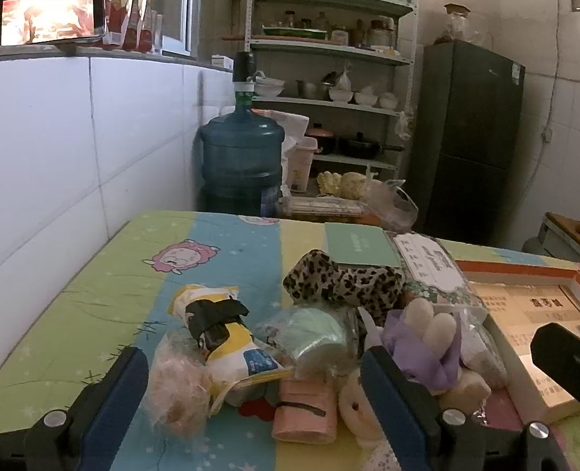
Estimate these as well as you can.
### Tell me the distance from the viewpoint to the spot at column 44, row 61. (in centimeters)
Looks like 23.8 centimeters.

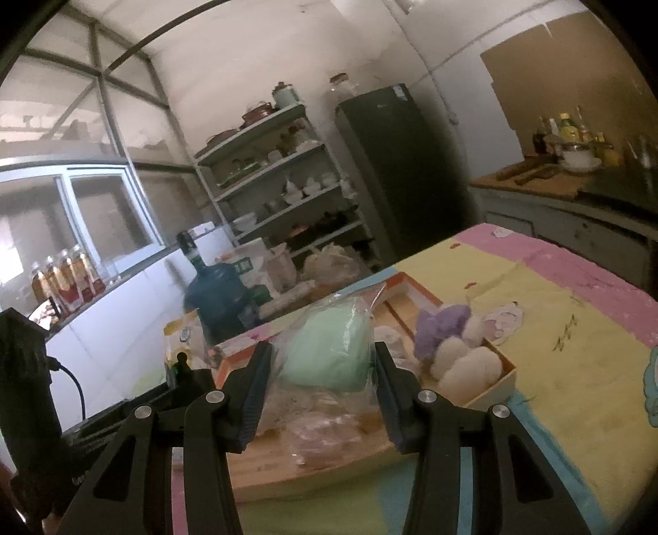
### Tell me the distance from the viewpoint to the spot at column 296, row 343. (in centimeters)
Looks like 10.8 centimeters.

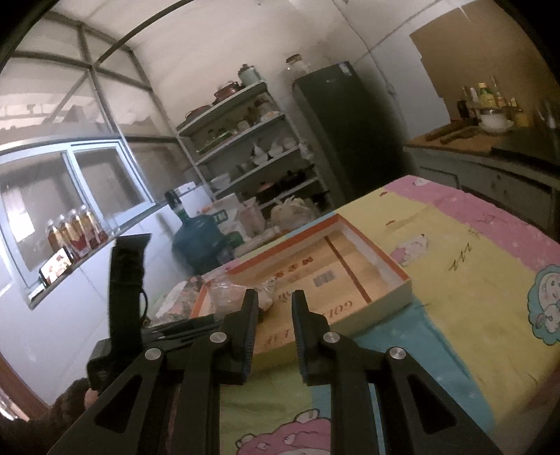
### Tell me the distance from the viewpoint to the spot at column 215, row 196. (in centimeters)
Looks like 197.8 centimeters.

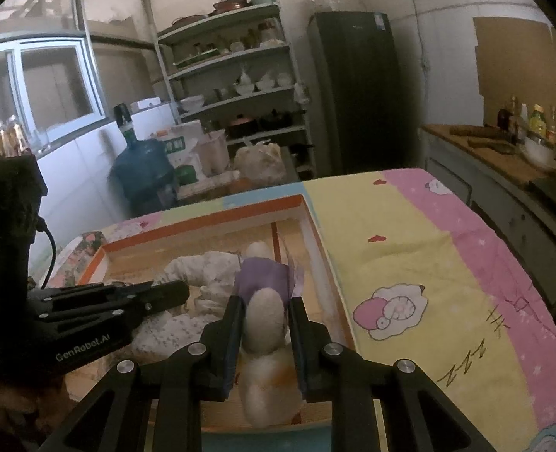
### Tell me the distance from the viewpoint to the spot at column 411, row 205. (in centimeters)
Looks like 27.0 centimeters.

